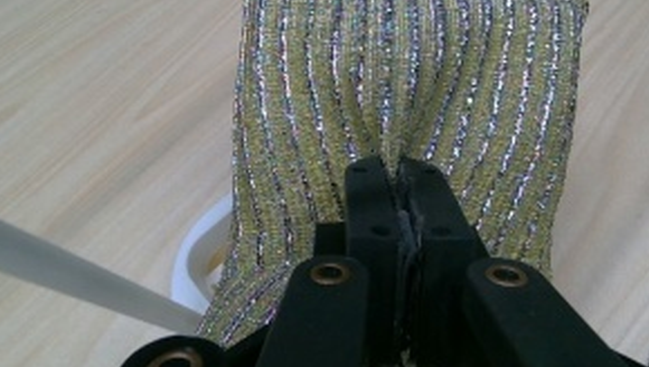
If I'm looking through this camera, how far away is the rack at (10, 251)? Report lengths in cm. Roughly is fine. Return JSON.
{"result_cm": 8}

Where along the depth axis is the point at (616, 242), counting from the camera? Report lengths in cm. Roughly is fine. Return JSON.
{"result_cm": 17}

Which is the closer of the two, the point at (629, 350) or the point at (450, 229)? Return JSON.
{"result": "point at (450, 229)"}

